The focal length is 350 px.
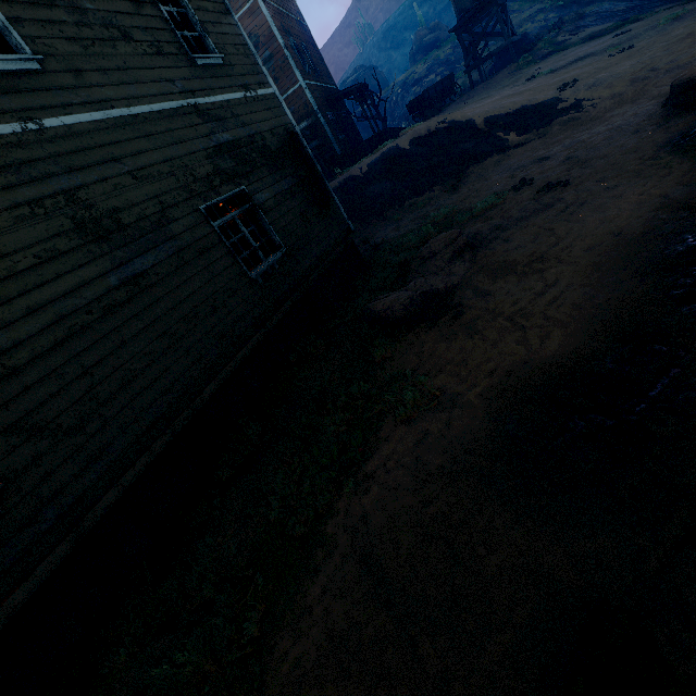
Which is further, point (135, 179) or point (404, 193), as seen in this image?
point (404, 193)

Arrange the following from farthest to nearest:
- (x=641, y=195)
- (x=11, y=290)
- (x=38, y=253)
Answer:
(x=641, y=195), (x=38, y=253), (x=11, y=290)

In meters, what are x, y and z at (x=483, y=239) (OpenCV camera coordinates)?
(2.81, -2.25, 7.23)

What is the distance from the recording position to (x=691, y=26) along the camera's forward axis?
11.3 metres

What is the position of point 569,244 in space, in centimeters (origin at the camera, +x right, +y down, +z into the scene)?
(333, -156, 523)

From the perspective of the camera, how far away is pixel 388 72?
206 ft

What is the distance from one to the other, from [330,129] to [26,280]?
20154 millimetres

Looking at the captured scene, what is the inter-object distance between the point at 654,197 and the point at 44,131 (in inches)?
333

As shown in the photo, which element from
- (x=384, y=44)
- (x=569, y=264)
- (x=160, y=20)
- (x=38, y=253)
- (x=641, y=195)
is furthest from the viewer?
(x=384, y=44)

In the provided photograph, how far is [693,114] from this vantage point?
6.65m

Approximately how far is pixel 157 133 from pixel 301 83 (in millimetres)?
16886

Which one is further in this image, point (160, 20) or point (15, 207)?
point (160, 20)

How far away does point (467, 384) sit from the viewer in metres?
3.94

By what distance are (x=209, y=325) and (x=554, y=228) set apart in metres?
6.06

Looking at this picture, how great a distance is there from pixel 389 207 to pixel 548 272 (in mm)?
10952

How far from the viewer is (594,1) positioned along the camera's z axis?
26312 mm

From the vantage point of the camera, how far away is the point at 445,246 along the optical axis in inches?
283

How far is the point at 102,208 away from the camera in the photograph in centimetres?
491

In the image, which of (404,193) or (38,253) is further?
(404,193)

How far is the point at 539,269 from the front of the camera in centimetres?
511

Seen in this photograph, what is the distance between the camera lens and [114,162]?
5.21 metres

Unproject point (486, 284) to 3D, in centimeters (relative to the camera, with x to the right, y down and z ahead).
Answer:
(221, -102, 555)

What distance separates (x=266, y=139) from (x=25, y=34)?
14.3ft
